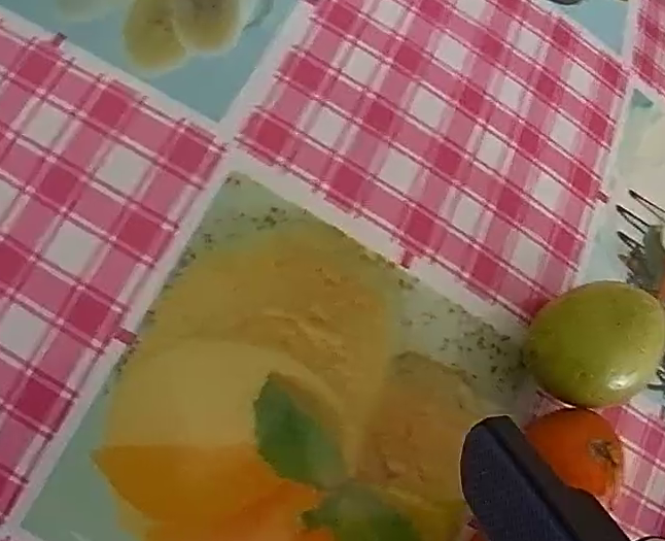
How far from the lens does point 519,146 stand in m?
0.212

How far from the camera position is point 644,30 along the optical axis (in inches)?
9.86

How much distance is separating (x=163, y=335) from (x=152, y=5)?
0.335ft

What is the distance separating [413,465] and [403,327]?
1.59 inches

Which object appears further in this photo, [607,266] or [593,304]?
[607,266]

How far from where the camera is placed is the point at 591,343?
0.555 feet

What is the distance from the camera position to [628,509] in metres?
0.201

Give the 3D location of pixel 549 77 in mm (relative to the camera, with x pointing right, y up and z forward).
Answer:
(85, 71, 224)

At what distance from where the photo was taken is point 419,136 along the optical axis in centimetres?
20.0

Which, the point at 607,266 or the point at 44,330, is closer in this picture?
the point at 44,330

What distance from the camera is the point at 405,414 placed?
17.9 centimetres

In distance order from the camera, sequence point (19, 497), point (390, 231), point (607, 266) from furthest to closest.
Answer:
point (607, 266) → point (390, 231) → point (19, 497)

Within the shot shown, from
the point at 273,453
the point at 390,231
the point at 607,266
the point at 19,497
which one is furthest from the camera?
the point at 607,266

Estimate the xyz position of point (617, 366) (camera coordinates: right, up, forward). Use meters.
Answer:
(0.084, -0.028, 0.170)

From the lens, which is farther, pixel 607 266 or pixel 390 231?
pixel 607 266

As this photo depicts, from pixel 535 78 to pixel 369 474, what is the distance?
5.96 inches

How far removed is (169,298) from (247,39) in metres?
0.085

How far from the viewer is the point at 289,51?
19.1cm

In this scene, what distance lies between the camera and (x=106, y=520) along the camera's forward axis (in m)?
0.146

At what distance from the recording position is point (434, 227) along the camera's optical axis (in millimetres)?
194

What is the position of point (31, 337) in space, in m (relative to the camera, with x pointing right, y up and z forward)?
(-0.076, -0.018, 0.148)

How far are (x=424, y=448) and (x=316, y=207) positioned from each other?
0.077 m
